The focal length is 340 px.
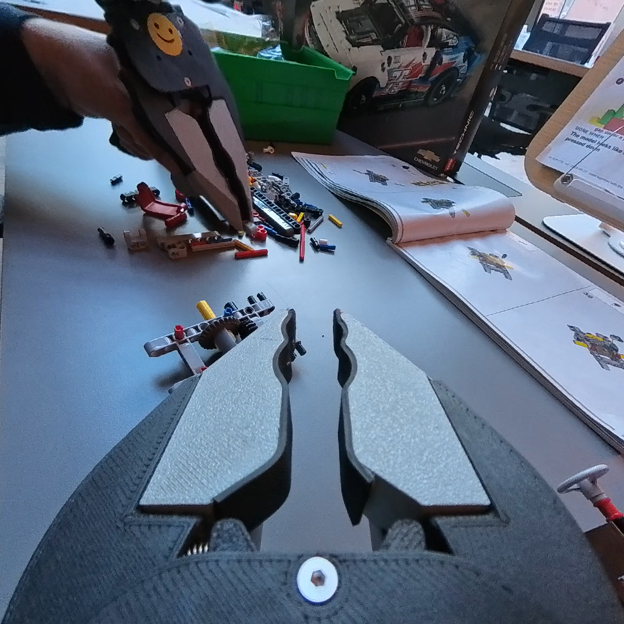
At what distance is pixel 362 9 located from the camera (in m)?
0.59

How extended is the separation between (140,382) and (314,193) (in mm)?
331

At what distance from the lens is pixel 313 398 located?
212 mm

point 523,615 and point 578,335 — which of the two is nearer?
point 523,615

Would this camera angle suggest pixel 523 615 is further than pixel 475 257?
No

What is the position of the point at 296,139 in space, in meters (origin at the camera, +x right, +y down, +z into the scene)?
(-0.026, -0.273, 0.586)

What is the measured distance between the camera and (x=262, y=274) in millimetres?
303

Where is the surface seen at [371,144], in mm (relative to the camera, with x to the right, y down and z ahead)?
(109, -297, 656)

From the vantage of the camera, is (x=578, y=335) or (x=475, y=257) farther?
(x=475, y=257)

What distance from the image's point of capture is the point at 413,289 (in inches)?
12.78

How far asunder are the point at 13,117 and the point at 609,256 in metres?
0.66

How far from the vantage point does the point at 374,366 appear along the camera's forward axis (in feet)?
0.33

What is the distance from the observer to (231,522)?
0.06 m

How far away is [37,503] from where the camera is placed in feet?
0.47

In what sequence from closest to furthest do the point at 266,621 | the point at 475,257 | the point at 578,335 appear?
the point at 266,621 → the point at 578,335 → the point at 475,257

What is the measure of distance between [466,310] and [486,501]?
27.0 centimetres

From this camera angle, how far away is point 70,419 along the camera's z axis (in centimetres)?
17.7

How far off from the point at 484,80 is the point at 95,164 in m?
0.52

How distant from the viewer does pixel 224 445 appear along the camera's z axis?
0.239ft

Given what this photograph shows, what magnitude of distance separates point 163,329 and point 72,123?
0.721 feet

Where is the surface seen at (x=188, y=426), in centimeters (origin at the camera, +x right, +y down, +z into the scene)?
(-2.9, 2.7, 7.8)

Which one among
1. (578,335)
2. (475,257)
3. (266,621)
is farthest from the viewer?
(475,257)

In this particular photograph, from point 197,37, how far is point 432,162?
411 millimetres
